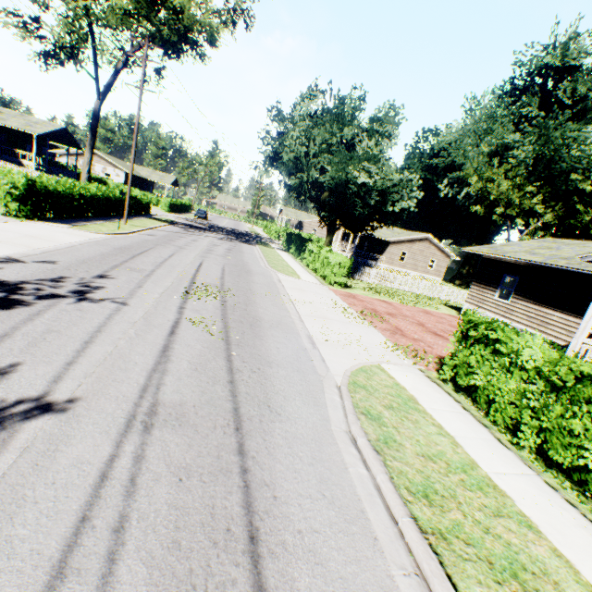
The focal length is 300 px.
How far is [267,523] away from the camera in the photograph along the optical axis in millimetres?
3242

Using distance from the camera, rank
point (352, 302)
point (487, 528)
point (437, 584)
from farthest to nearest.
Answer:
1. point (352, 302)
2. point (487, 528)
3. point (437, 584)

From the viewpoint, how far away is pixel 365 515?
3654mm

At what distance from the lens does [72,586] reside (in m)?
2.34

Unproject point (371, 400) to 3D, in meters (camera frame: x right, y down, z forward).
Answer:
(1.57, 2.17, 6.18)

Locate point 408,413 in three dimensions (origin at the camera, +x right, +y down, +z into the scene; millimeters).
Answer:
(2289, 2402, 6027)

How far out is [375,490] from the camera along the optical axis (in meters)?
4.07

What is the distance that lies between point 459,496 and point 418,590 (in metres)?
1.63

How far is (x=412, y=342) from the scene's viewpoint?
11445 mm

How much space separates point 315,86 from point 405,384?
74.7 ft

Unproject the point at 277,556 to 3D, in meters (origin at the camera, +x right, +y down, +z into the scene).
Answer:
(-0.18, 2.59, 2.95)

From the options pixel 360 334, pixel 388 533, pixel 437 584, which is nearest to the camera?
pixel 437 584

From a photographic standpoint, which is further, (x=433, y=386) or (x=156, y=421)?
(x=433, y=386)

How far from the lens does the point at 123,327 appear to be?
661 cm

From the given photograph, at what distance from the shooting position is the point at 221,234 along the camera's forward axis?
112ft

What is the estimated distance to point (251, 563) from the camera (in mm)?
2822

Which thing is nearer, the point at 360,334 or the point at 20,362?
the point at 20,362

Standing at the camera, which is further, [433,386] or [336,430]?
[433,386]

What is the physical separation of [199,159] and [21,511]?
3049 inches

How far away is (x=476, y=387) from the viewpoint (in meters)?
7.43

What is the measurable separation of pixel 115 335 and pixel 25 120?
49248 millimetres

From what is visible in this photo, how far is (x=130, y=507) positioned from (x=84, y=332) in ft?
13.7

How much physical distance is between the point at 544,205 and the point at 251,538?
5685 centimetres
